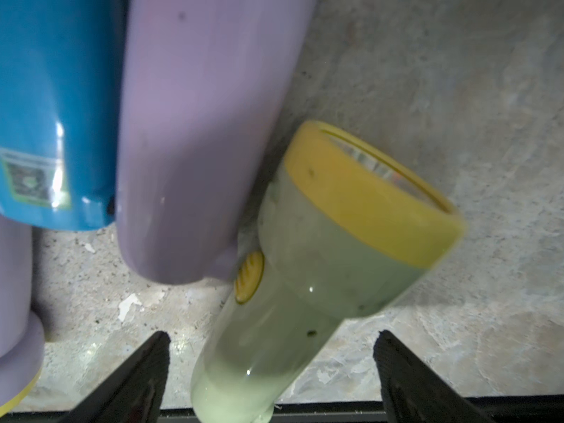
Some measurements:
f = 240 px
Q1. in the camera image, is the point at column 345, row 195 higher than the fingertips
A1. Yes.

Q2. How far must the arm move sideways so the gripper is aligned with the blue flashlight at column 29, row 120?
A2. About 2.4 inches to the left, I think.

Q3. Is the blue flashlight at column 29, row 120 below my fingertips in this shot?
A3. No.

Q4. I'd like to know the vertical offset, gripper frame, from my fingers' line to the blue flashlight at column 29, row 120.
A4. I'd say 3.1 inches up.

